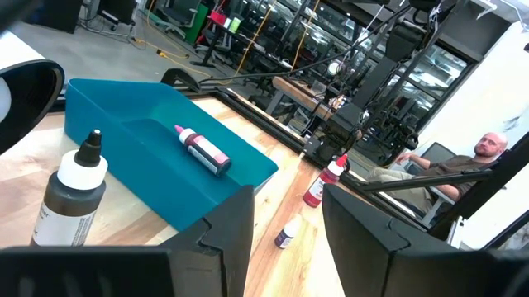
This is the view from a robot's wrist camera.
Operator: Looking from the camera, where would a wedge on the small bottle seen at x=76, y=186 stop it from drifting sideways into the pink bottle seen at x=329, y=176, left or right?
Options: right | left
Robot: right
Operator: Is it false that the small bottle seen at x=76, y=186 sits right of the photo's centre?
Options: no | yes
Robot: yes
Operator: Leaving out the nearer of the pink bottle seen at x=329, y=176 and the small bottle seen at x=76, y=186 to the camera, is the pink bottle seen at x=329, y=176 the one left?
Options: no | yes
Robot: yes
